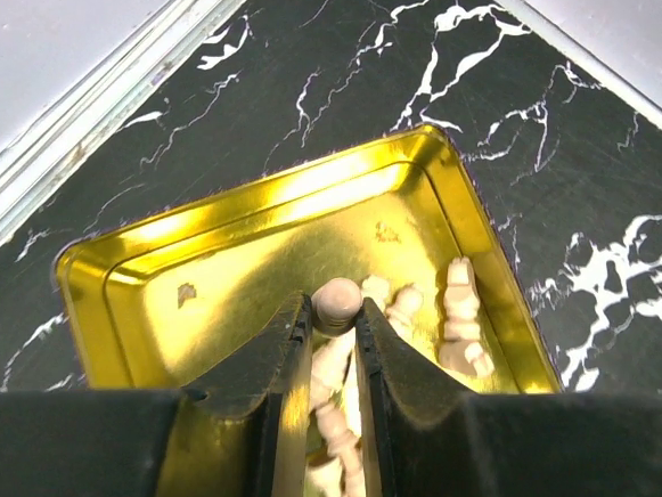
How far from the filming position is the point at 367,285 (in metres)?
0.237

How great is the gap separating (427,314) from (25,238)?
20.1 cm

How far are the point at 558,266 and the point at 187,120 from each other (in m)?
0.207

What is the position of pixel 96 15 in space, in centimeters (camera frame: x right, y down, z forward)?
(-12.8, -12.8, 27.0)

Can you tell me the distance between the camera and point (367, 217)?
0.812 feet

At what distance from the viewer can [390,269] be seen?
0.243 metres

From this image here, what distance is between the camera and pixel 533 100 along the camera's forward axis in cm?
26.7

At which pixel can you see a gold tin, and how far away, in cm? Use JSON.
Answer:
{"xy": [198, 266], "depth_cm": 24.0}

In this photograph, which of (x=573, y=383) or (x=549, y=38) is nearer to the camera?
(x=573, y=383)

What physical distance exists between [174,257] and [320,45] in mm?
137

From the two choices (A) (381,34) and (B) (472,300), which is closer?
(B) (472,300)

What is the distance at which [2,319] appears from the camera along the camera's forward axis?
0.236 metres

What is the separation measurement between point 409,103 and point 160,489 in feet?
0.839

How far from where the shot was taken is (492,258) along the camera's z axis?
21.1 cm

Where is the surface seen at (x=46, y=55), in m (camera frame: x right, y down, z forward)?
(-0.151, -0.102, 0.261)

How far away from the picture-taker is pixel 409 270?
0.798 ft

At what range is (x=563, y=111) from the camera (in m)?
0.267

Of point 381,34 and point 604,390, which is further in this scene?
point 381,34
